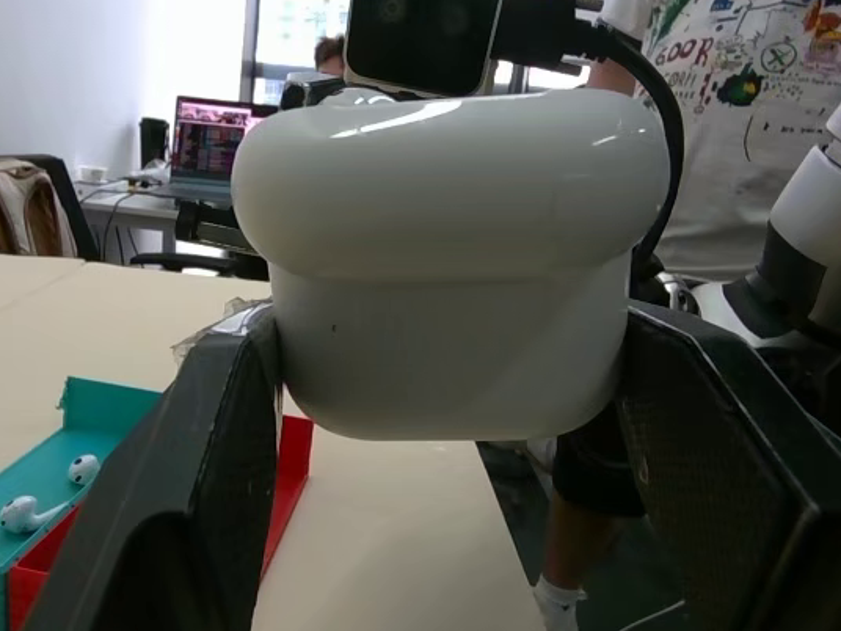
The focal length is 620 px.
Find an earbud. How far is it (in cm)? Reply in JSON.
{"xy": [19, 517], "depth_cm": 26.4}
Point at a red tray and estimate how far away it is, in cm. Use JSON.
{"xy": [25, 579], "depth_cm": 21.4}
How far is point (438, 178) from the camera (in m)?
0.075
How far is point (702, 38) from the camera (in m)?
0.769
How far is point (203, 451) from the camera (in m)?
0.063
